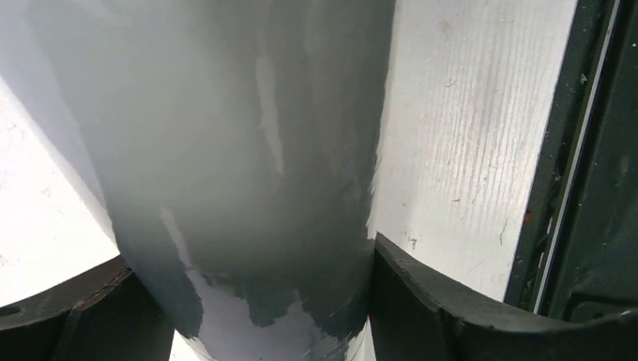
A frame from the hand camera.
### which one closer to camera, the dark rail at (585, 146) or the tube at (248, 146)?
The tube.

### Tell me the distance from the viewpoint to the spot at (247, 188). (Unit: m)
0.075 meters.

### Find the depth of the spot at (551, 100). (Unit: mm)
255 millimeters.

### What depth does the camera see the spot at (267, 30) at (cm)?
6.1 centimeters.

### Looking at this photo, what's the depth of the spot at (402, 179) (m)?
0.278 meters.

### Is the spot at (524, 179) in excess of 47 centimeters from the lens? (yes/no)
No.

